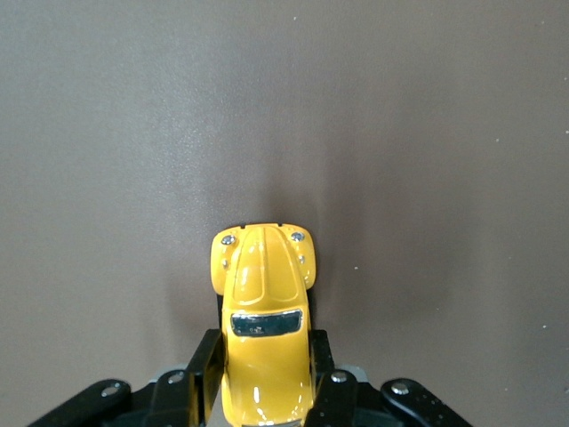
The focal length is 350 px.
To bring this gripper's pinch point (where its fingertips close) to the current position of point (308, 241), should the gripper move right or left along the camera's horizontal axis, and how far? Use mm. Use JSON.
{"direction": "right", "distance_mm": 19}

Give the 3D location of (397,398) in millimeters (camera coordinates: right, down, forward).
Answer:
(33, 54, 102)

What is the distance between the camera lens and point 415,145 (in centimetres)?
16.5

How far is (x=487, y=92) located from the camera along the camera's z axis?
0.163 m

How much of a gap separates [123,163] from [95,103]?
0.029 meters

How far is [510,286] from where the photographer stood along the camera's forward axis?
17.7cm

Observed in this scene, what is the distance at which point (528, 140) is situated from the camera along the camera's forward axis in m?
0.167

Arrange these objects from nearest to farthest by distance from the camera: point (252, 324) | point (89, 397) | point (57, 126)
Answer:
1. point (89, 397)
2. point (252, 324)
3. point (57, 126)

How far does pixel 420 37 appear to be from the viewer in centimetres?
15.8

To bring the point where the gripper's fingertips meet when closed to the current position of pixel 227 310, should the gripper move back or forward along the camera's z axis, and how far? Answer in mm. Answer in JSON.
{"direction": "back", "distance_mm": 27}

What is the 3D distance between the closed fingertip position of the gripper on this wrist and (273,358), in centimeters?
3.1

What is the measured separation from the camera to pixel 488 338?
18.0cm

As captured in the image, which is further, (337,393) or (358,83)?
(358,83)

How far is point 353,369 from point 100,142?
159 millimetres

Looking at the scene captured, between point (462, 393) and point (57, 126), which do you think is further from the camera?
point (462, 393)

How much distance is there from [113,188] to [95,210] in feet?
0.045

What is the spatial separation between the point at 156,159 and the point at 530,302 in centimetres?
20.1

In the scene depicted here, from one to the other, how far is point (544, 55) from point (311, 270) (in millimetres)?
150

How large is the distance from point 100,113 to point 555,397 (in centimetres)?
27.4

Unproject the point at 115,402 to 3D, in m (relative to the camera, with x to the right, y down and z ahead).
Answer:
(-0.052, 0.056, 0.103)

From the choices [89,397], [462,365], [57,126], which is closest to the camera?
[89,397]

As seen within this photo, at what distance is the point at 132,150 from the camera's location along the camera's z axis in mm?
158

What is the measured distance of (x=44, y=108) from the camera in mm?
153

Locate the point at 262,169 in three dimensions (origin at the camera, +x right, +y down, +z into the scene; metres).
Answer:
(-0.012, -0.022, 0.162)

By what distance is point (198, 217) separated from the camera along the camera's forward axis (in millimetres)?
163

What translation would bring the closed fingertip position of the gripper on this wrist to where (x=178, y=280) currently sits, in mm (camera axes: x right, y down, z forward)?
(-43, -32, 3)

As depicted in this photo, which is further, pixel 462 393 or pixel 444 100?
pixel 462 393
